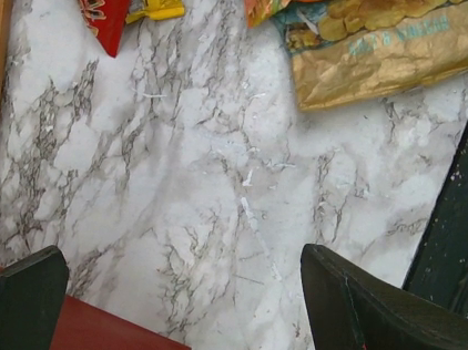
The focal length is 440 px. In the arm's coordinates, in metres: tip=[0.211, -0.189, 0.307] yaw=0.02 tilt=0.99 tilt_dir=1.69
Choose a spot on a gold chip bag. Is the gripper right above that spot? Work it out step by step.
Gold chip bag: at (393, 39)
Where the gripper would land: (237, 250)
Error right in the image ~ 0.149 m
Error up in the image ~ 0.191 m
Image right, in the arm's axes = (cos(yaw), sin(yaw)) = (cos(0.02), sin(0.02)) = (1.000, 0.020)
Image up, in the arm's axes = (-sin(yaw), cos(yaw)) = (-0.020, 1.000)
Move = error right * image right + error up * image up = 0.149 * (1.000, 0.020) + 0.191 * (-0.020, 1.000) = (0.145, 0.194) m
Target = tip + move = (0.211, -0.189) + (0.145, 0.194) = (0.356, 0.005) m
Length of the move = sqrt(0.145**2 + 0.194**2) = 0.242 m
Lined up (within 0.02 m)? 0.242 >= 0.02, so no
